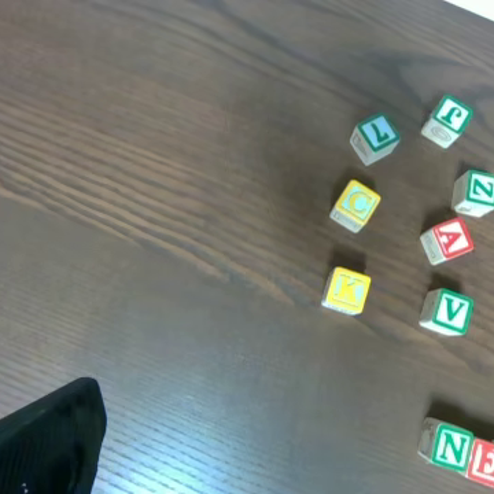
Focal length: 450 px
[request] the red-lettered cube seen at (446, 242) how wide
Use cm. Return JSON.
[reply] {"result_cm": 4}
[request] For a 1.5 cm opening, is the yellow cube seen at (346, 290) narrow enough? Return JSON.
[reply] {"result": false}
